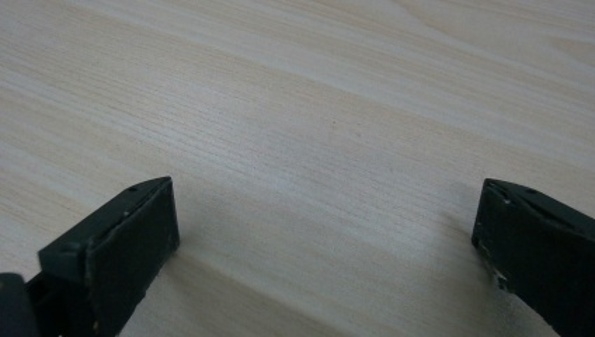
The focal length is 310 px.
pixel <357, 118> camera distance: 0.120 m
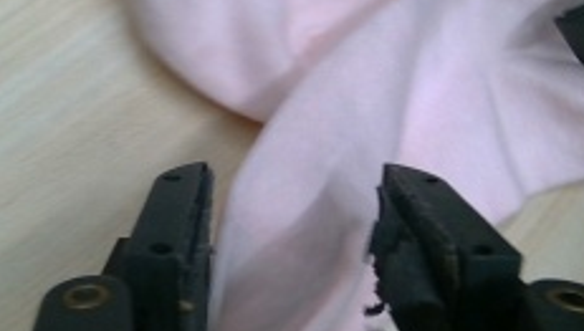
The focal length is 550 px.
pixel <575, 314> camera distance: 0.069 m
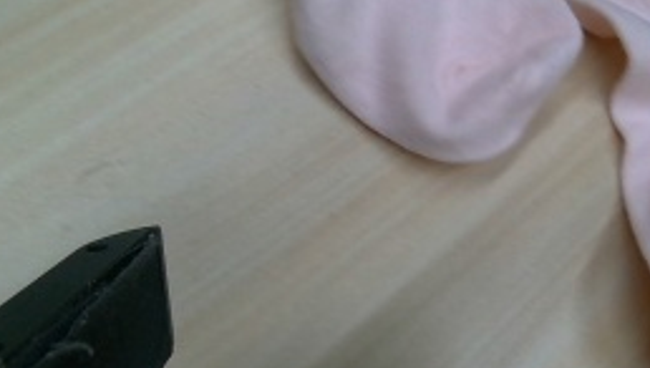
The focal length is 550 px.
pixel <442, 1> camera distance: 0.178 m
